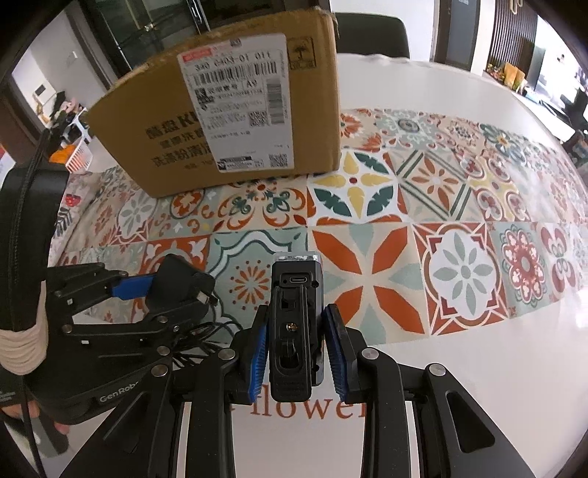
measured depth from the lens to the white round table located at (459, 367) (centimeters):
12.6
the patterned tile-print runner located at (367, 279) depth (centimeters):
16.8
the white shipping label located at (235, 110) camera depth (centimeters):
14.4
